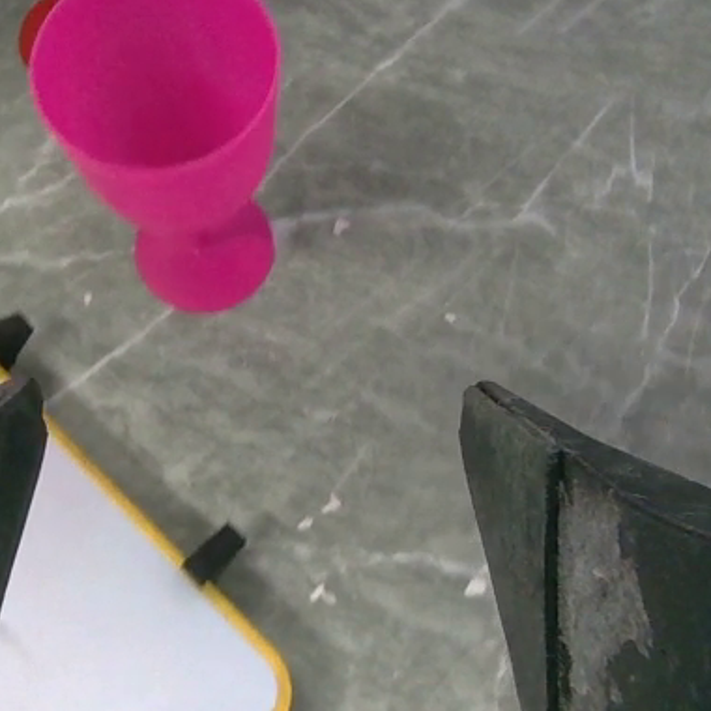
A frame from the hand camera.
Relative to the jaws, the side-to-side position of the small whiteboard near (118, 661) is 6.0 cm left.
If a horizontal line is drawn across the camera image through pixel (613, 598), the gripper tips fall above it.
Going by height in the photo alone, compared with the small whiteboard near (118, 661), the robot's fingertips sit higher.
